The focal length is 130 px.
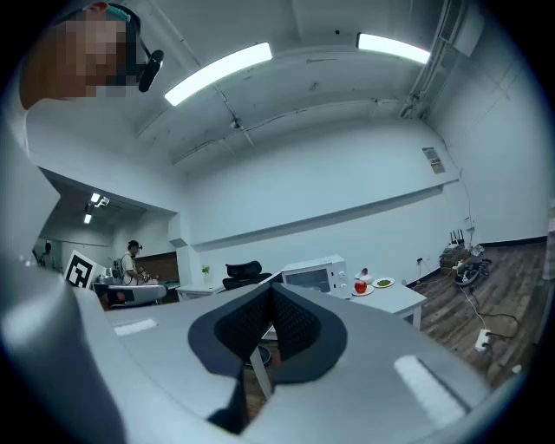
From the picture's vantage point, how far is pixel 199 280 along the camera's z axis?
218.2 cm

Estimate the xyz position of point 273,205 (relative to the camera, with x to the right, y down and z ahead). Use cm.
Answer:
(-4.4, -22.0, 194.5)

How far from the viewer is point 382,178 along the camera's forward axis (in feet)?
5.16

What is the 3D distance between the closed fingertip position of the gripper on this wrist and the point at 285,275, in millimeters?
790

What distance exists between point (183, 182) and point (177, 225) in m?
0.94

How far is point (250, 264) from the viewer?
112.7cm

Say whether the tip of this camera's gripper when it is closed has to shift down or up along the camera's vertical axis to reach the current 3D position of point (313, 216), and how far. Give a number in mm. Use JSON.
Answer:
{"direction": "up", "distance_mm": 112}

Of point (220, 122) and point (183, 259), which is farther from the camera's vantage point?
point (183, 259)

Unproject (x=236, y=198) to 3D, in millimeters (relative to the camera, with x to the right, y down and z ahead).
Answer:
(-677, -379, 2135)

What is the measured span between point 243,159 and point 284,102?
3.910 ft

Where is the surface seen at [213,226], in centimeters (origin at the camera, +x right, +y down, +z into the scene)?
(-110.2, 10.8, 217.0)

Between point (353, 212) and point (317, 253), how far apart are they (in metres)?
0.81

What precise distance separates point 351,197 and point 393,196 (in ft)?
2.13

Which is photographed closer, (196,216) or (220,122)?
(220,122)

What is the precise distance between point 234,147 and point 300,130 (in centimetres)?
124.9

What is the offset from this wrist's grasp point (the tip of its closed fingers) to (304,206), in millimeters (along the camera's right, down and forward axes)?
(408, -249, 1717)

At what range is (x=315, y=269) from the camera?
2.560ft

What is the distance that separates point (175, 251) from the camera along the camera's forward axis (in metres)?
2.39

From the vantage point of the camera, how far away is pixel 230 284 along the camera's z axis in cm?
115.8

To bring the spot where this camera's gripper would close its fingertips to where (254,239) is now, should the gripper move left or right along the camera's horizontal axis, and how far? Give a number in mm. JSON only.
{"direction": "left", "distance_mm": 347}

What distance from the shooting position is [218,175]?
7.599 ft

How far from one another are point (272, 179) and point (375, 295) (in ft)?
6.23

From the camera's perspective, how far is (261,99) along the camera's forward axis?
1545 millimetres

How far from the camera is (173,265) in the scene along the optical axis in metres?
2.42

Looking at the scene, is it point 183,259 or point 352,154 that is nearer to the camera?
point 352,154
